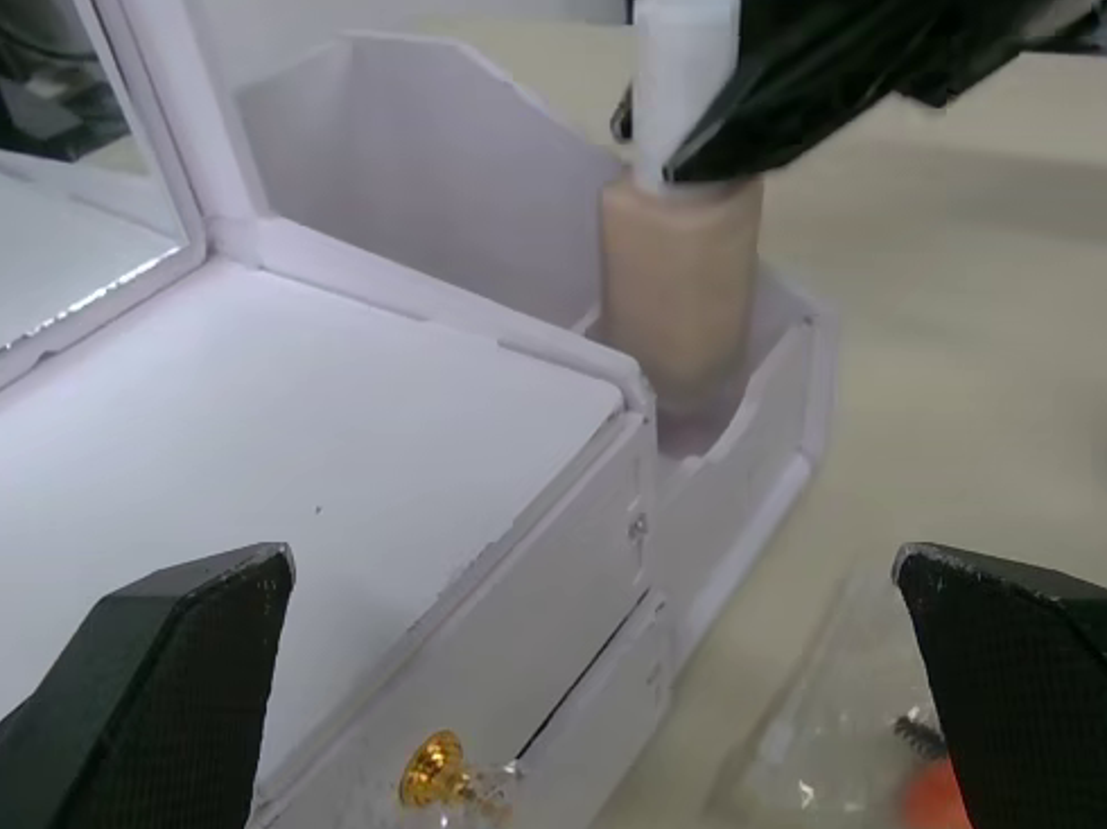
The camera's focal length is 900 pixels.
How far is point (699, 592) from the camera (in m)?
0.258
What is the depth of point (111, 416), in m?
0.191
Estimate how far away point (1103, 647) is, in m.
0.068
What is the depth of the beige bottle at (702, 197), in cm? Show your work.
Real span ≈ 4.1 cm
Opposite edges: (602, 197), (760, 197)
Apparent span = 760 − 602 = 158 px
Depth = focal length × real span ÷ apparent span = 900 × 4.1 ÷ 158 = 23.4 cm
